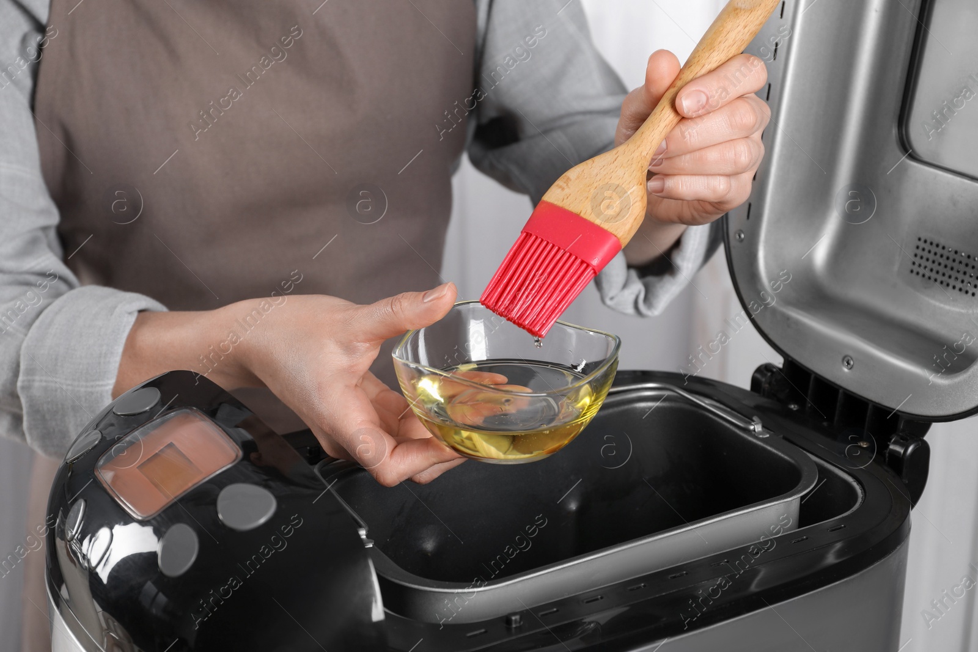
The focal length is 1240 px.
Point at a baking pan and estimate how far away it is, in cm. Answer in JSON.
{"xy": [580, 508], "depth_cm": 59.2}
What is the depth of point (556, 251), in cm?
51.0
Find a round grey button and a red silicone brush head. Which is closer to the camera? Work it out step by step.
Round grey button: pixel (244, 506), depth ≈ 42.4 cm
Red silicone brush head: pixel (547, 268), depth ≈ 50.8 cm
Depths: 42.4 < 50.8
Answer: round grey button
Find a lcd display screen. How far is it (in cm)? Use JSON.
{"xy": [164, 461], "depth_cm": 44.2}
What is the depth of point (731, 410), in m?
0.59
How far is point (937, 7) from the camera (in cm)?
53.5
